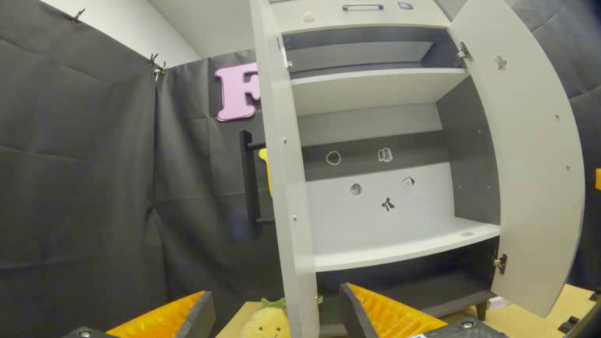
Which sits closer to the camera, the spot at (x=223, y=182) or the spot at (x=467, y=113), in this frame?
A: the spot at (x=223, y=182)
B: the spot at (x=467, y=113)
B

What is the depth value of the spot at (x=185, y=84)?
A: 46 cm
B: 69 cm
C: 102 cm
C

Which of these is closer to the viewer: the spot at (x=179, y=246) or the spot at (x=70, y=245)?
A: the spot at (x=179, y=246)
B: the spot at (x=70, y=245)
B

